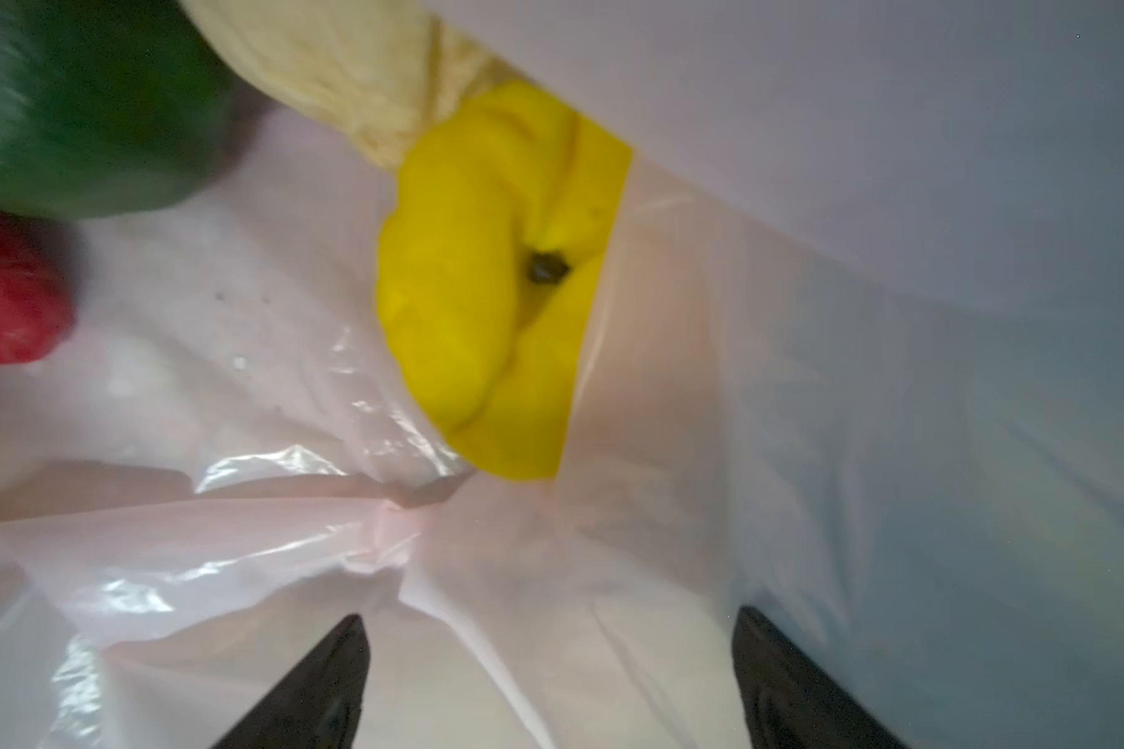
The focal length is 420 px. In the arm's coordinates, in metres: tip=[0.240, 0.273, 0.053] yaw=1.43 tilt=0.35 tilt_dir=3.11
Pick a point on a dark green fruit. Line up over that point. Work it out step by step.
Dark green fruit: at (65, 97)
Going straight down, the gripper lands at: (543, 546)
Gap right in the image ≈ -0.087 m
Gap up in the image ≈ 0.103 m
Image right, in the arm's axes = (cos(yaw), sin(yaw)) = (cos(1.43), sin(1.43)) = (0.140, 0.990)
Image up, in the arm's axes = (-sin(yaw), cos(yaw)) = (-0.990, 0.140)
Move = gap right × image right + gap up × image up = -0.087 × (0.140, 0.990) + 0.103 × (-0.990, 0.140) = (-0.114, -0.072) m
Target = tip + move = (0.240, 0.273) + (-0.114, -0.072) = (0.126, 0.201) m
Distance to move = √((-0.114)² + (-0.072)²) = 0.135 m
Lined up already (within 0.02 m)? 0.135 ≥ 0.02, so no
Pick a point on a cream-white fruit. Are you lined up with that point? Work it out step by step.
Cream-white fruit: at (351, 83)
Going straight down, the gripper lands at: (543, 546)
Gap right in the image ≈ -0.036 m
Gap up in the image ≈ 0.107 m
Image right, in the arm's axes = (cos(yaw), sin(yaw)) = (cos(1.43), sin(1.43)) = (0.140, 0.990)
Image up, in the arm's axes = (-sin(yaw), cos(yaw)) = (-0.990, 0.140)
Move = gap right × image right + gap up × image up = -0.036 × (0.140, 0.990) + 0.107 × (-0.990, 0.140) = (-0.111, -0.021) m
Target = tip + move = (0.240, 0.273) + (-0.111, -0.021) = (0.129, 0.252) m
Distance to move = √((-0.111)² + (-0.021)²) = 0.113 m
Lined up (within 0.02 m)? 0.113 ≥ 0.02, so no
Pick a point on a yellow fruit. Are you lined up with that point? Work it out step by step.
Yellow fruit: at (488, 279)
Going straight down, the gripper lands at: (543, 546)
Gap right in the image ≈ -0.011 m
Gap up in the image ≈ 0.072 m
Image right, in the arm's axes = (cos(yaw), sin(yaw)) = (cos(1.43), sin(1.43)) = (0.140, 0.990)
Image up, in the arm's axes = (-sin(yaw), cos(yaw)) = (-0.990, 0.140)
Move = gap right × image right + gap up × image up = -0.011 × (0.140, 0.990) + 0.072 × (-0.990, 0.140) = (-0.073, -0.001) m
Target = tip + move = (0.240, 0.273) + (-0.073, -0.001) = (0.167, 0.272) m
Distance to move = √((-0.073)² + (-0.001)²) = 0.073 m
Lined up (within 0.02 m)? 0.073 ≥ 0.02, so no
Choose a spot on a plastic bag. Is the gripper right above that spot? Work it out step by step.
Plastic bag: at (259, 552)
Going straight down, the gripper lands at: (543, 546)
Gap right in the image ≈ -0.089 m
Gap up in the image ≈ -0.001 m
Image right, in the arm's axes = (cos(yaw), sin(yaw)) = (cos(1.43), sin(1.43)) = (0.140, 0.990)
Image up, in the arm's axes = (-sin(yaw), cos(yaw)) = (-0.990, 0.140)
Move = gap right × image right + gap up × image up = -0.089 × (0.140, 0.990) + (-0.001) × (-0.990, 0.140) = (-0.011, -0.088) m
Target = tip + move = (0.240, 0.273) + (-0.011, -0.088) = (0.229, 0.185) m
Distance to move = √((-0.011)² + (-0.088)²) = 0.089 m
Lined up (within 0.02 m)? 0.089 ≥ 0.02, so no
